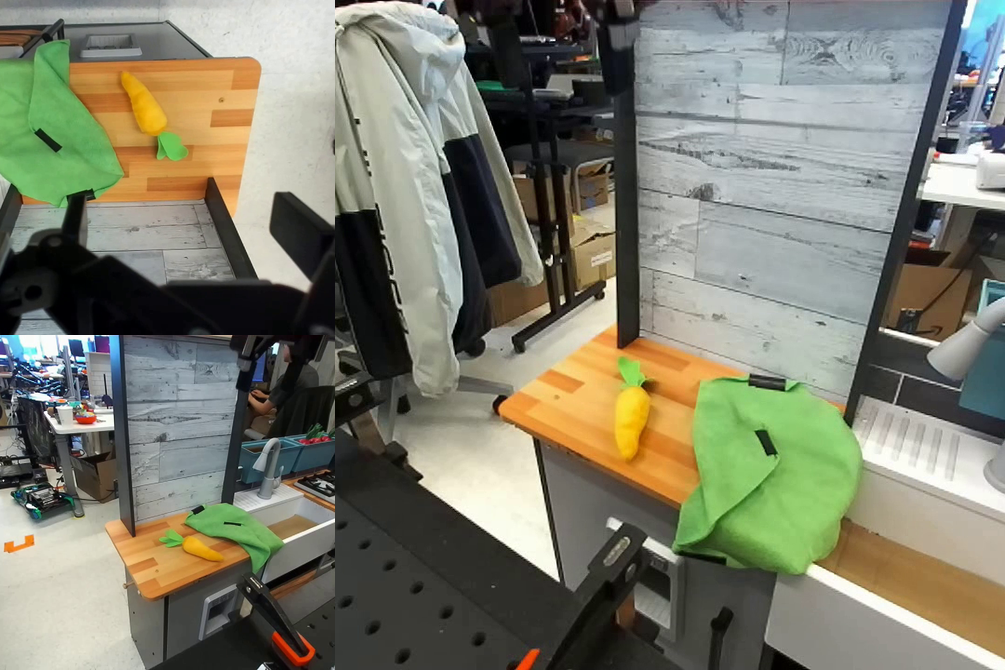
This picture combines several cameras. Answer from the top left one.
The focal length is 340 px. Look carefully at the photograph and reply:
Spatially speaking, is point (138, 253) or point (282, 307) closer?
point (282, 307)

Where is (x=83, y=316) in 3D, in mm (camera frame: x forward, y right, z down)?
(94, -24, 42)

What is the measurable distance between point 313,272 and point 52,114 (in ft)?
1.47

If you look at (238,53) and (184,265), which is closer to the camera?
(184,265)

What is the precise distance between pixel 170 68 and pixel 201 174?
0.638 feet

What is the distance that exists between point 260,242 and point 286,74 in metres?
0.69

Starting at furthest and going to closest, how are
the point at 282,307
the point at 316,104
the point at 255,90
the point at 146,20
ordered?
the point at 316,104 → the point at 146,20 → the point at 255,90 → the point at 282,307

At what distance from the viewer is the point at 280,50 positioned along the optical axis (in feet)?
3.57

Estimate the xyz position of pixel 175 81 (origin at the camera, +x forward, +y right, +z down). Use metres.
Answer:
(0.527, 0.011, -0.130)

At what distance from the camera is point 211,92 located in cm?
54.0

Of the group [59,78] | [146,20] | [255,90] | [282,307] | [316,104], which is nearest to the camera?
[282,307]

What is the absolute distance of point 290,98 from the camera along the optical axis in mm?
1167

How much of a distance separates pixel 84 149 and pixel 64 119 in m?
0.06

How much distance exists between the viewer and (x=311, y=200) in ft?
4.53

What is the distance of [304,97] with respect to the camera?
117.3cm

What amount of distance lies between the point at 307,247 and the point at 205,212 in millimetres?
475

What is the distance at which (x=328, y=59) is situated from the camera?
1.12 m

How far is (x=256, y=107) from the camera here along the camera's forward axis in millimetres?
1171

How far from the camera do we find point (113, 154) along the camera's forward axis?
1.838 feet

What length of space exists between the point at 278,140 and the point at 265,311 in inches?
47.74

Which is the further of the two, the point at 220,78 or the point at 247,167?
the point at 247,167

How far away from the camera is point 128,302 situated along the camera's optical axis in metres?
0.08

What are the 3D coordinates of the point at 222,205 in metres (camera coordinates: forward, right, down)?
(0.552, 0.084, 0.059)
